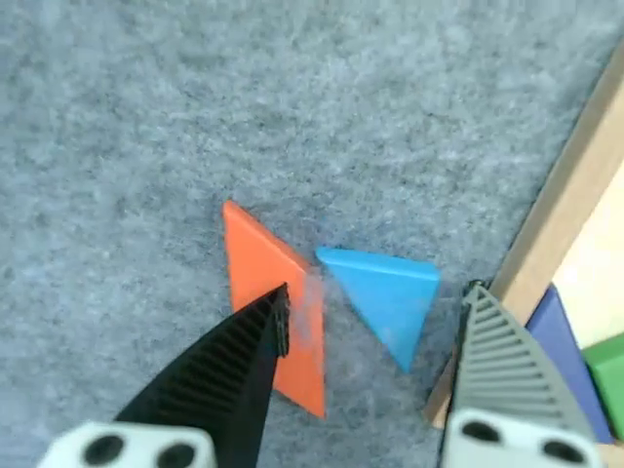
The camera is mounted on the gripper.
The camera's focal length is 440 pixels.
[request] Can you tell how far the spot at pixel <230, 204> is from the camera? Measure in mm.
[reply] 119 mm
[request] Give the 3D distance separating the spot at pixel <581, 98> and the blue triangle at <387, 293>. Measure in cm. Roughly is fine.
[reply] 7 cm
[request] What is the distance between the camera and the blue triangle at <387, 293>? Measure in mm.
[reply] 121 mm
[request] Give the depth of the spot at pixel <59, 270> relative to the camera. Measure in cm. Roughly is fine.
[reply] 13 cm
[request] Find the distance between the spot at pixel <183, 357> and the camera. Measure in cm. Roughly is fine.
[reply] 10 cm
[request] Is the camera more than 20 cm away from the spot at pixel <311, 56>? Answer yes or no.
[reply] no
